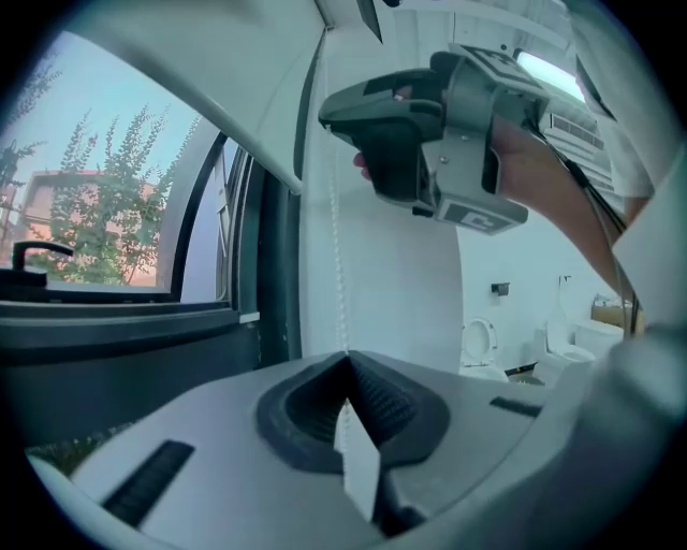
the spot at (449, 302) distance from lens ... 7.2 inches
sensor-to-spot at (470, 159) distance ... 2.9 inches
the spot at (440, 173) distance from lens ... 3.3 inches
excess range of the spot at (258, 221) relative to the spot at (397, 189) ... 2.9 inches
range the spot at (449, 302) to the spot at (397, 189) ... 5.9 inches
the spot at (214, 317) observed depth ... 5.6 inches
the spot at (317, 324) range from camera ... 9.2 inches
